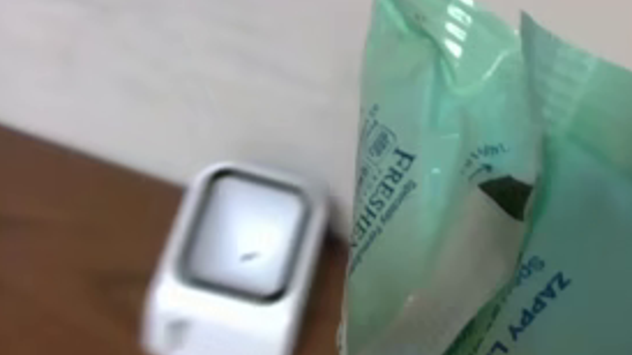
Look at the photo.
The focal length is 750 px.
Of the spot at pixel (169, 49) and the spot at pixel (3, 93), the one nearer the lens is the spot at pixel (169, 49).
Of the spot at pixel (603, 268) and the spot at pixel (84, 68), the one nearer the lens is the spot at pixel (603, 268).
The range from the camera to the spot at pixel (301, 199) is 51.5 centimeters.
From the lens, the spot at pixel (190, 19) is about 51.2 centimeters away.
The camera is separated from the spot at pixel (250, 190) by 51.7 centimeters.
